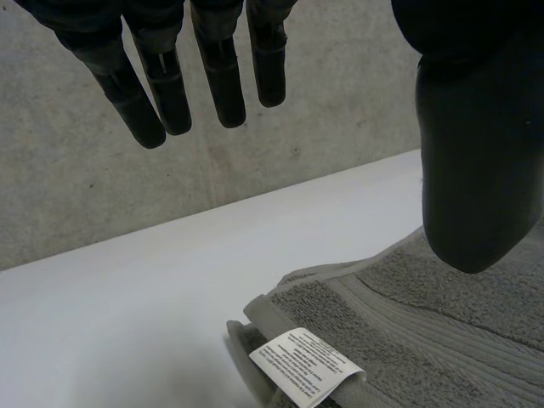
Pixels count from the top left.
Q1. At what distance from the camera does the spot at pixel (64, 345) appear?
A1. 338mm

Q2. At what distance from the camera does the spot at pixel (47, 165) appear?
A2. 535mm

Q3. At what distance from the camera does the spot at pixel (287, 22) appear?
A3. 696mm

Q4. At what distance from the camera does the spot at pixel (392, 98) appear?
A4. 882mm

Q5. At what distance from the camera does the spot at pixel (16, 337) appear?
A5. 361mm

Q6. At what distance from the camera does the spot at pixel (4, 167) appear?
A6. 509mm

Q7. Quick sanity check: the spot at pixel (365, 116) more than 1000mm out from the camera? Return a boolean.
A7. False

